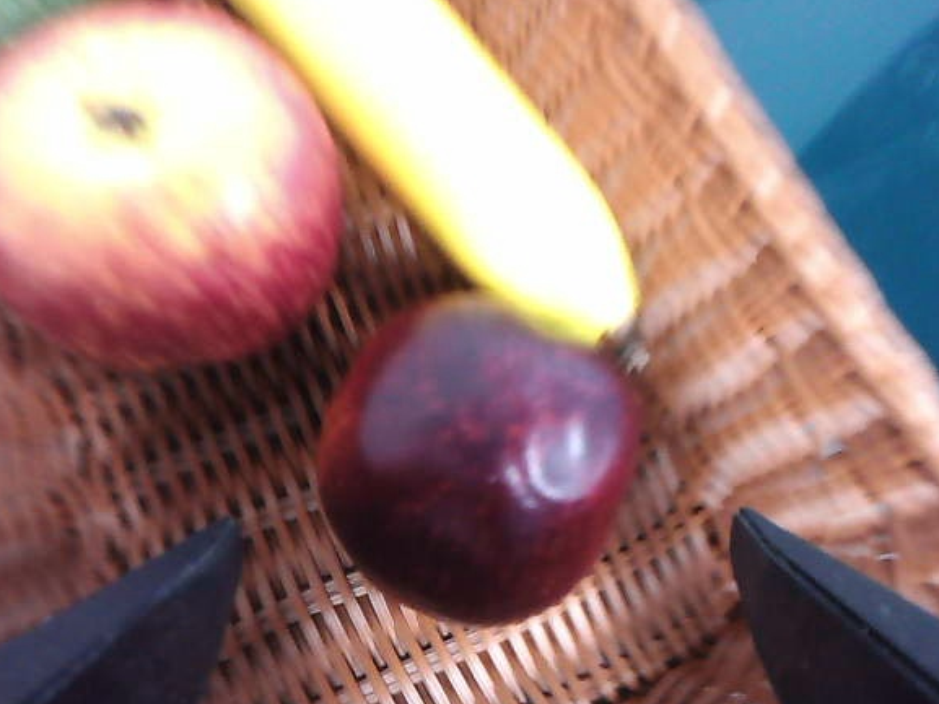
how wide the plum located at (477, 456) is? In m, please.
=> 0.058 m
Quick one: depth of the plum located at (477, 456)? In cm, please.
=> 12.4 cm
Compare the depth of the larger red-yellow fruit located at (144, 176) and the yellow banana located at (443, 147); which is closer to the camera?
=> the larger red-yellow fruit
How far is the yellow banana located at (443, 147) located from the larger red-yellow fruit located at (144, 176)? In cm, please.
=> 6.2 cm
